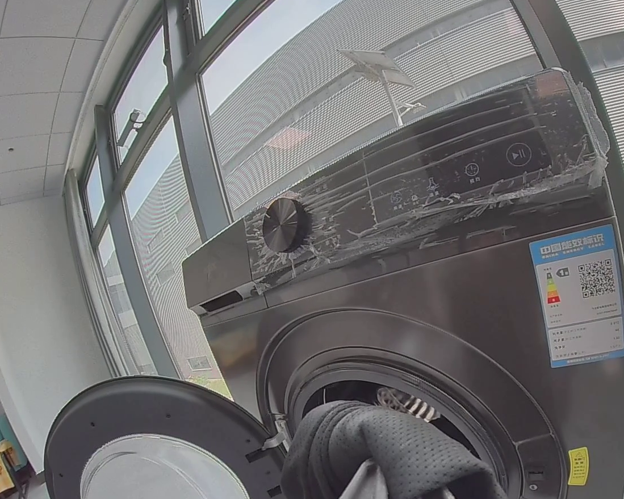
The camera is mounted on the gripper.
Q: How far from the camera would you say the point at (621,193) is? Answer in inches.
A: 16.9 in.
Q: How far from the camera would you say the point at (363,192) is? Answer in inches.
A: 10.8 in.
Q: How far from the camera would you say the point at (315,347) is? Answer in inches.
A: 14.1 in.
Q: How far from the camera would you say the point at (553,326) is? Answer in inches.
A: 7.0 in.
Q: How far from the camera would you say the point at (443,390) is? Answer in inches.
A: 10.0 in.
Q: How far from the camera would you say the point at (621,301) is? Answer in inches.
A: 5.6 in.
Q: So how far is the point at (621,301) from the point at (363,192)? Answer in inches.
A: About 9.4 in, straight-line.
